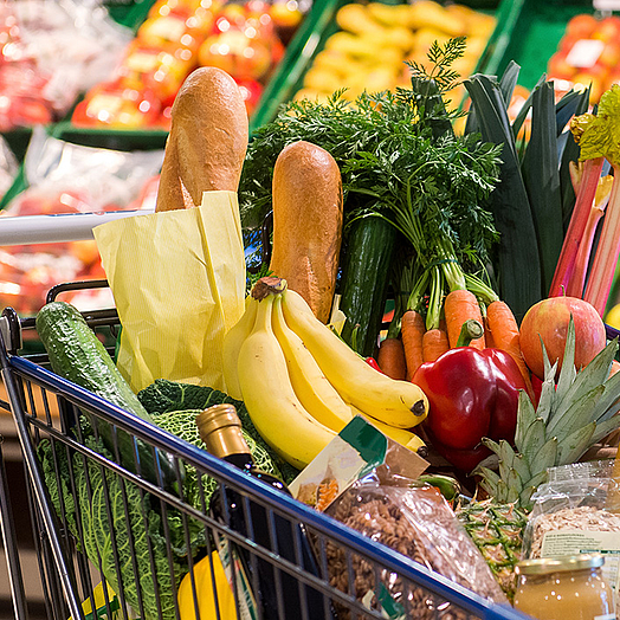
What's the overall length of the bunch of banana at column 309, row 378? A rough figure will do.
At its longest, the bunch of banana at column 309, row 378 measures roughly 0.2m.
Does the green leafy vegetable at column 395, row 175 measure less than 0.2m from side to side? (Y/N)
N
